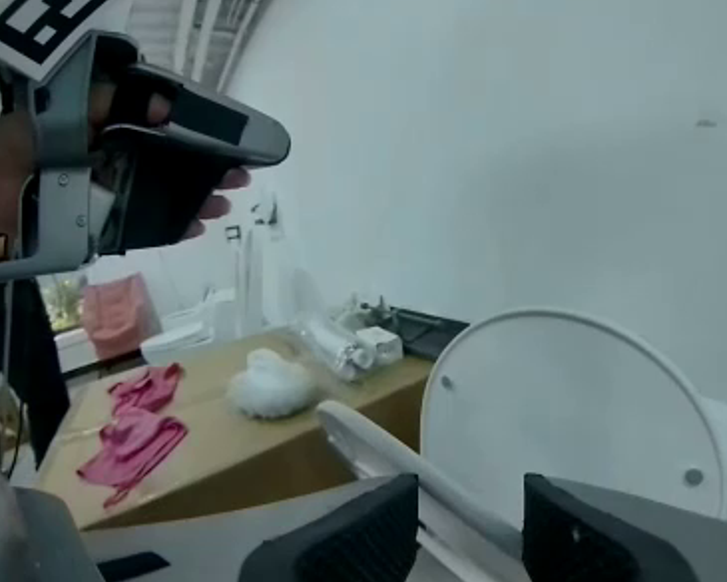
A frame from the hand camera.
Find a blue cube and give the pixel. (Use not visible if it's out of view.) not visible
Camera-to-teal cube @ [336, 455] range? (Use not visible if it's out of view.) not visible
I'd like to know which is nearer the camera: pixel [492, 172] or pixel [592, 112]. Pixel [592, 112].
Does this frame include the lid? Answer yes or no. Yes.
